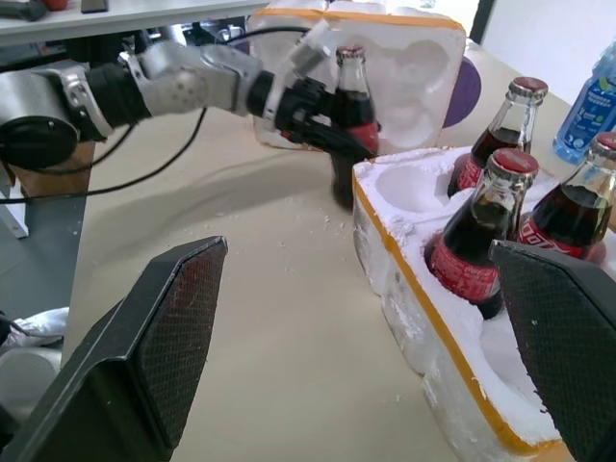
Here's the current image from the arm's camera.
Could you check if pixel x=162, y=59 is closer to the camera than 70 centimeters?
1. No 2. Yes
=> 2.
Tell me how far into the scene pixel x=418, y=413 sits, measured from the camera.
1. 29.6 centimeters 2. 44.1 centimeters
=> 1.
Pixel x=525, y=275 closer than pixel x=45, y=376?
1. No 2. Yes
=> 2.
